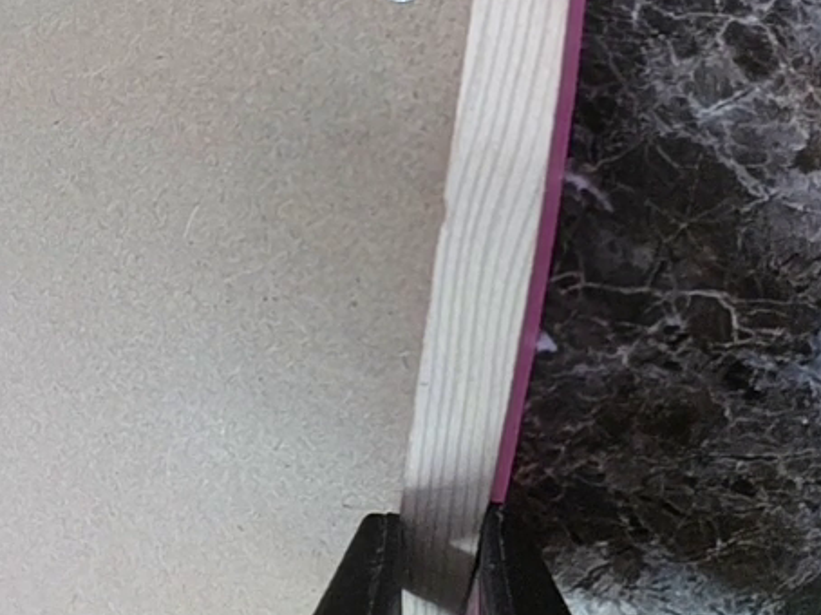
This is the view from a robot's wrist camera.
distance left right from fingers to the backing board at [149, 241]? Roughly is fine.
67 millimeters to the left

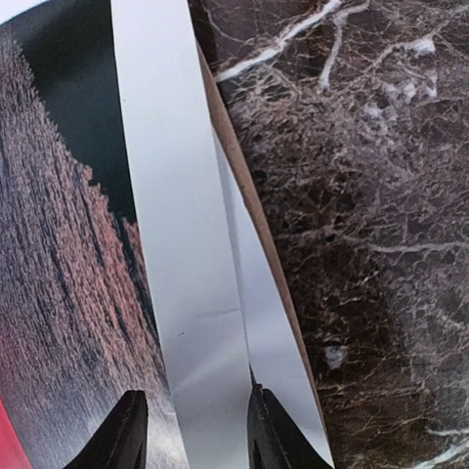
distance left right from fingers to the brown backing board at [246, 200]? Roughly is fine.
14 millimeters to the right

